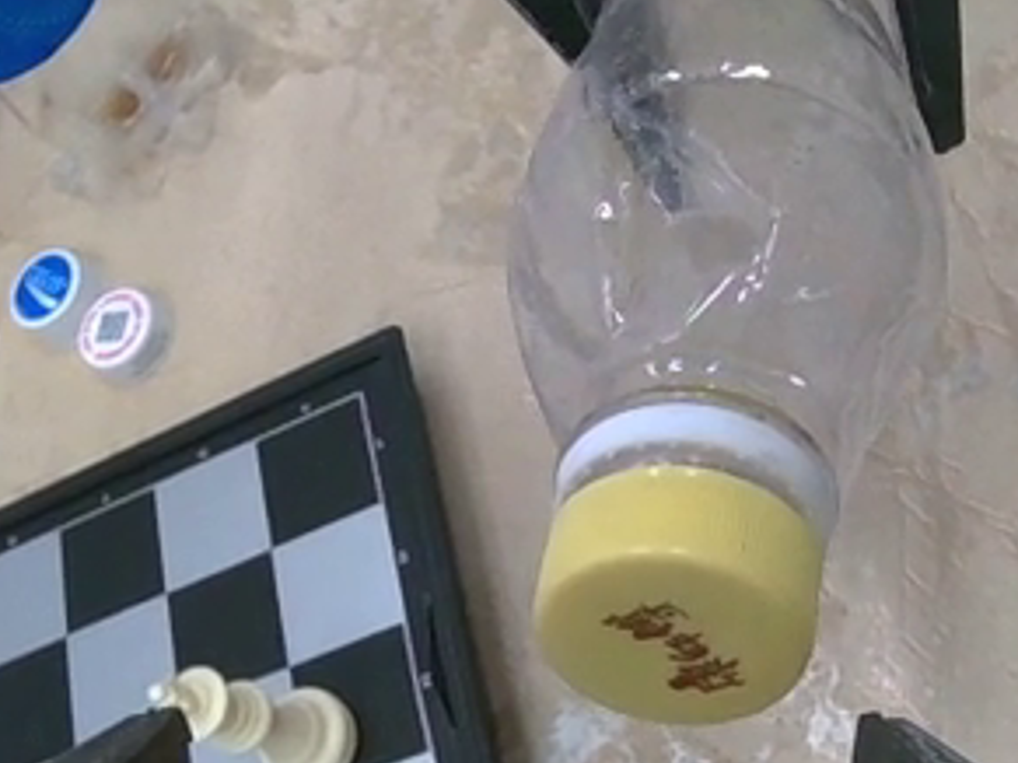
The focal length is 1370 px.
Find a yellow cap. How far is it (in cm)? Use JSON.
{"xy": [676, 614], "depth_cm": 13.6}
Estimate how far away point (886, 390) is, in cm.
16.5
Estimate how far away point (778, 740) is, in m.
0.33
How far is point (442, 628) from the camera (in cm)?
34.9
